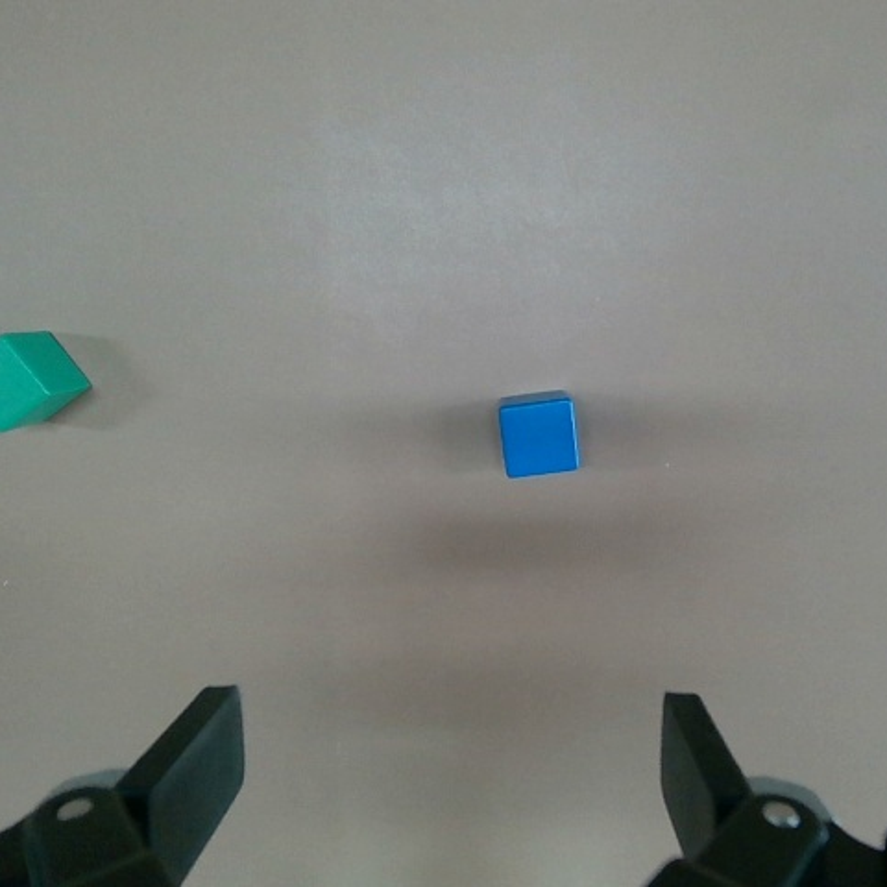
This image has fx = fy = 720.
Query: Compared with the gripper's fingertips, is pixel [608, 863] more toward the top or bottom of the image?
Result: bottom
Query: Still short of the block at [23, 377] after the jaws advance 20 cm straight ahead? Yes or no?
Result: yes
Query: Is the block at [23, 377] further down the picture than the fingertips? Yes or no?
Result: no
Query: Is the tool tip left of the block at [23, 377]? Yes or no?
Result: no
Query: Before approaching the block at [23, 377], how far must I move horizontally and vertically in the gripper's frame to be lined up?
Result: left 30.6 cm, then up 6.9 cm
